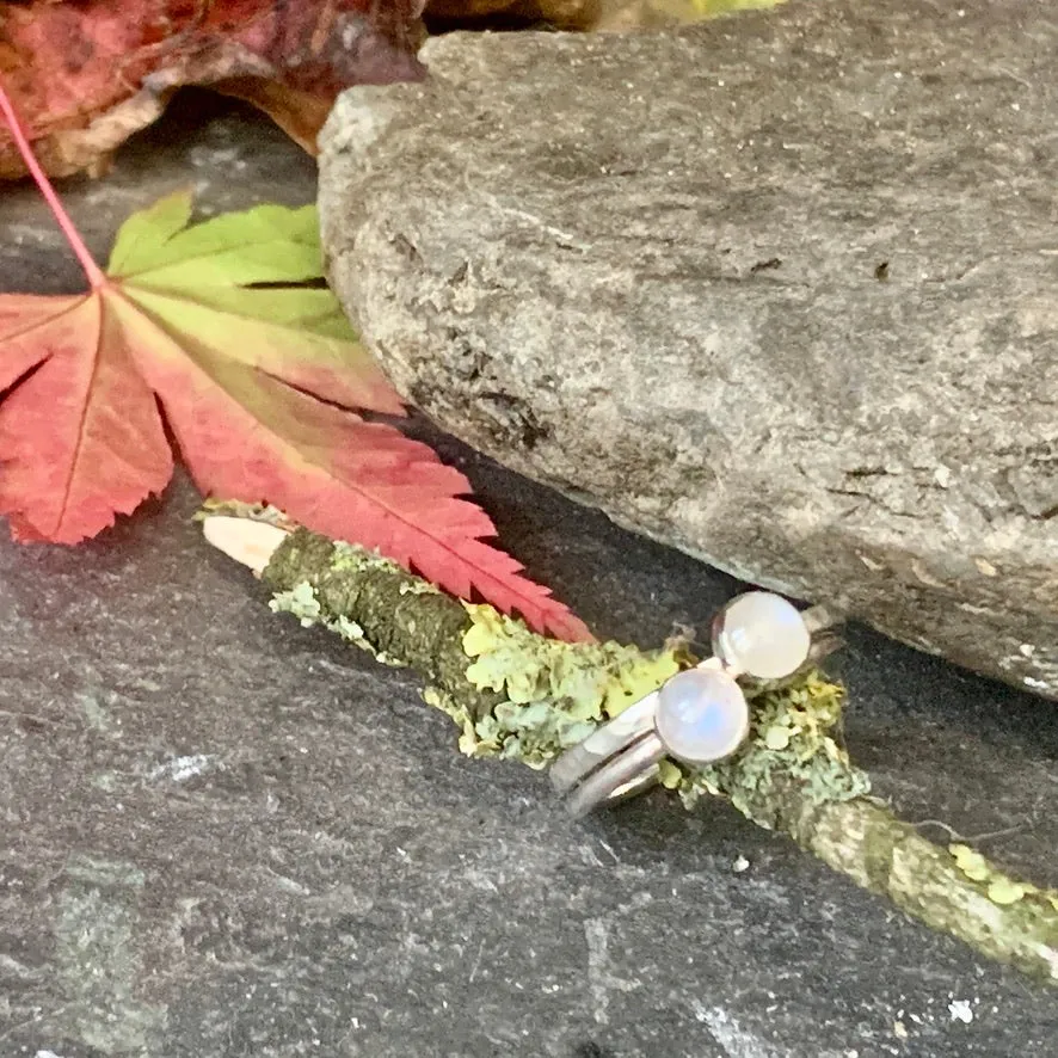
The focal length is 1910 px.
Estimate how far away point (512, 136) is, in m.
0.13
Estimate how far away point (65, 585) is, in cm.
13.3
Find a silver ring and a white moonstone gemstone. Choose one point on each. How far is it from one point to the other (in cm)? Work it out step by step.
Silver ring: pixel (663, 734), depth ≈ 11.4 cm
White moonstone gemstone: pixel (761, 635), depth ≈ 11.5 cm
Offset across the image ≈ 0.8 cm
Depth offset = 11.5 - 11.4 = 0.1 cm
Distance = sqrt(offset across the image^2 + depth offset^2) = sqrt(0.8^2 + 0.1^2) = 0.8 cm
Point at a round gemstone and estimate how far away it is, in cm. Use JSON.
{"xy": [701, 715], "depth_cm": 11.4}
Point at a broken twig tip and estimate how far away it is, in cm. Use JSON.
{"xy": [244, 539], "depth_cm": 13.1}
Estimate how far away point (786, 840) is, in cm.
12.2
